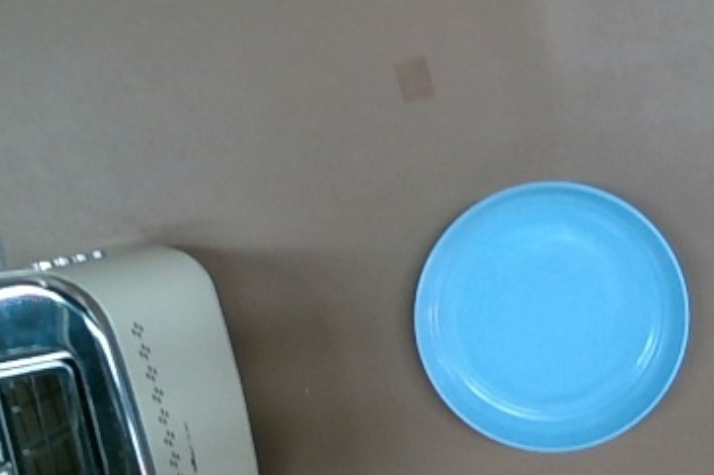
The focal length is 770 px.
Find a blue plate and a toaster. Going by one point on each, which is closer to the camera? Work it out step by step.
Blue plate: pixel (551, 314), depth ~ 56.9 cm
Toaster: pixel (89, 357), depth ~ 40.5 cm
Comparison: 40.5 < 56.9
Answer: toaster
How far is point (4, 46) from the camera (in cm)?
57.4
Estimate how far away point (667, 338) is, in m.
0.558
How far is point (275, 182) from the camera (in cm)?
57.6
